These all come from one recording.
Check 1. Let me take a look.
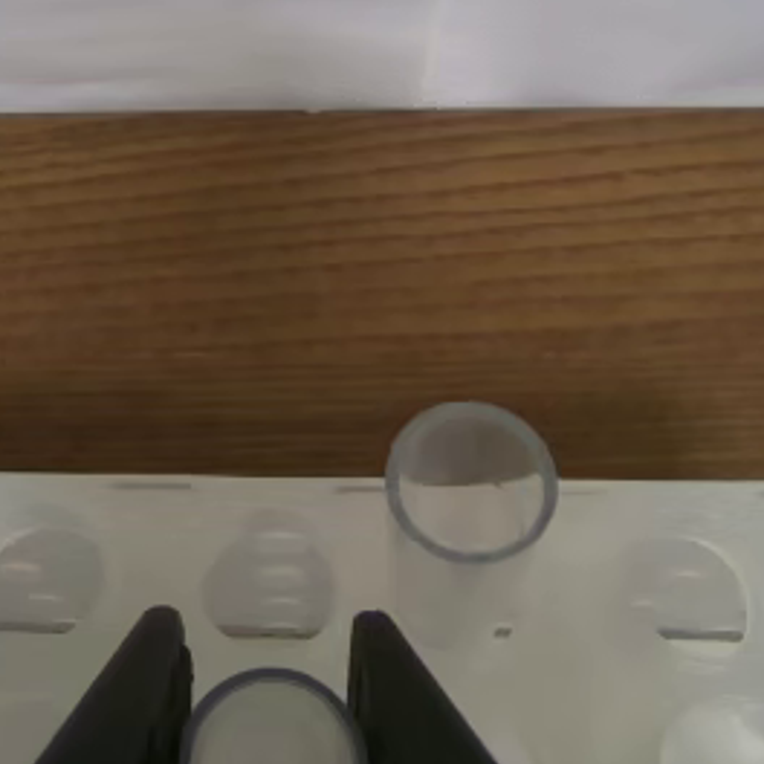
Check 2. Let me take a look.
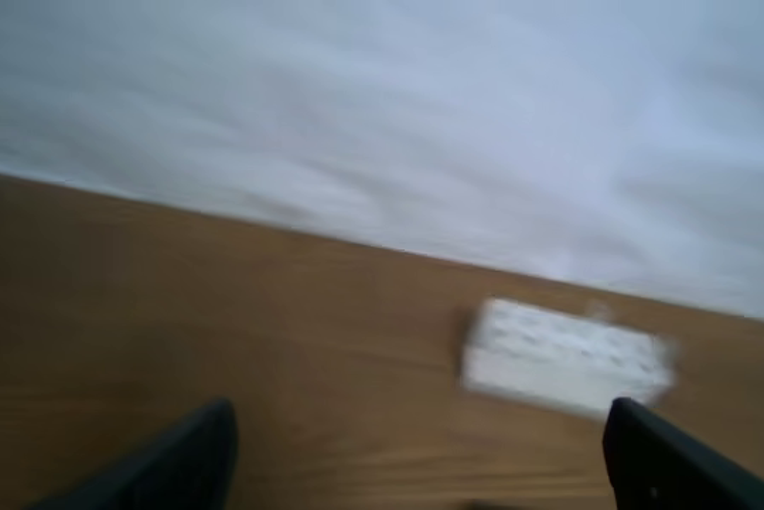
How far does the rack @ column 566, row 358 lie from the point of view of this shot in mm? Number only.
434

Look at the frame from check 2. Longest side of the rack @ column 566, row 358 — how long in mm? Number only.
207

